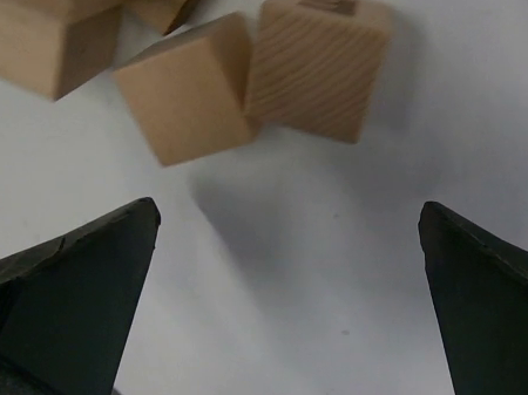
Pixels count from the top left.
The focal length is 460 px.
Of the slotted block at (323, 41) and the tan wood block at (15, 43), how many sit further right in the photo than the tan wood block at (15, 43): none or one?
One
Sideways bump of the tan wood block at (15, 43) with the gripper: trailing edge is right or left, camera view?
Right
